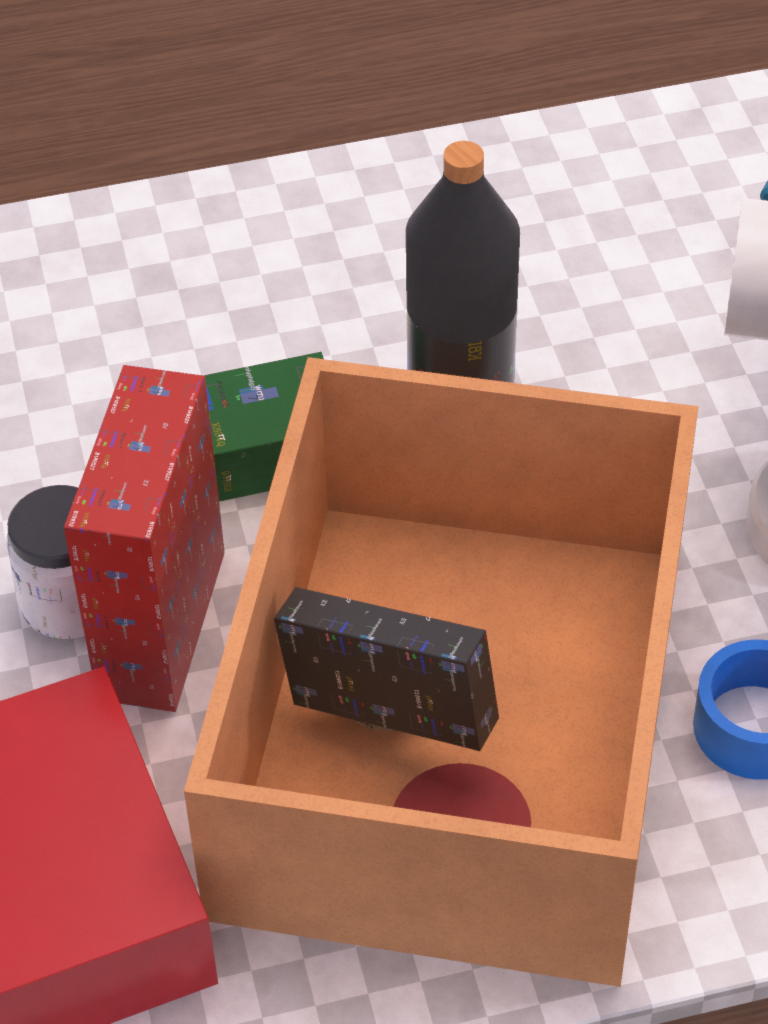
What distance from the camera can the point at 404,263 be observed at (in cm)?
208.8

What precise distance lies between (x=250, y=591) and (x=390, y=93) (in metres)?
1.74

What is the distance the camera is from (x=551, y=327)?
6.672 ft

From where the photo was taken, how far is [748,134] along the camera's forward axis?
86.27 inches

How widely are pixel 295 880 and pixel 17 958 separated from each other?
0.20 m

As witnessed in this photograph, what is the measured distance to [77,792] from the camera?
5.328ft

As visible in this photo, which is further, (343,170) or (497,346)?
(343,170)

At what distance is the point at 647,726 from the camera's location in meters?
1.56

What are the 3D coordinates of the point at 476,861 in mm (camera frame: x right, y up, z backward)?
(61, -231, -1530)

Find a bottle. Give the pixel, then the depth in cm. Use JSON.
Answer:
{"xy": [462, 274], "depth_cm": 175.1}

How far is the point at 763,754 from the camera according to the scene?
170.5 cm

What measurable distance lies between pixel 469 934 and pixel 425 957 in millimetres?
51

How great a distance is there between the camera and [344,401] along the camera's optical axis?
70.64 inches

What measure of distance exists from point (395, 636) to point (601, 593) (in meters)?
0.26

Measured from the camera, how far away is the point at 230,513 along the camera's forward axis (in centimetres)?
190.4

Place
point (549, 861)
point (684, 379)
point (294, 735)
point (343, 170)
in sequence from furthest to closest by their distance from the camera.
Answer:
1. point (343, 170)
2. point (684, 379)
3. point (294, 735)
4. point (549, 861)

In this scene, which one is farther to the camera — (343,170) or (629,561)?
(343,170)

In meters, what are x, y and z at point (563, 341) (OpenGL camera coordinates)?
(0.156, 0.149, -2.023)
